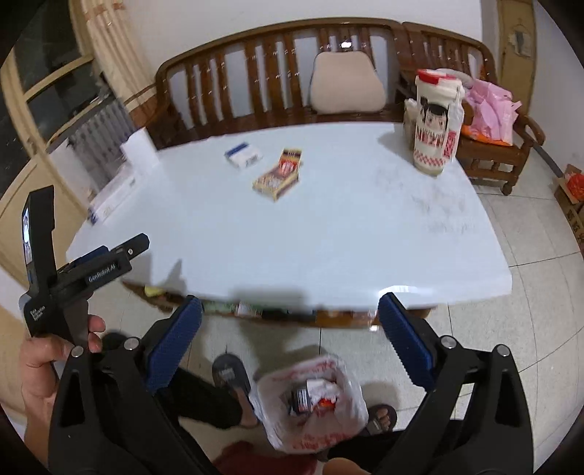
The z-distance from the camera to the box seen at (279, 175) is 0.396 metres.
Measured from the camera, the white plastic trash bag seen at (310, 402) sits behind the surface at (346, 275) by 0.247 metres.
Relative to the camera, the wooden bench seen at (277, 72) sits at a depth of 1.093 metres.
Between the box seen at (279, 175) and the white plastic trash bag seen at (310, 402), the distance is 0.618 metres.
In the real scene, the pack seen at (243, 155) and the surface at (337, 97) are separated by 0.828 metres, point to point.
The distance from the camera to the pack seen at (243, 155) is 0.477 metres.
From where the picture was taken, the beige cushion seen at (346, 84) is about 0.965 metres away.
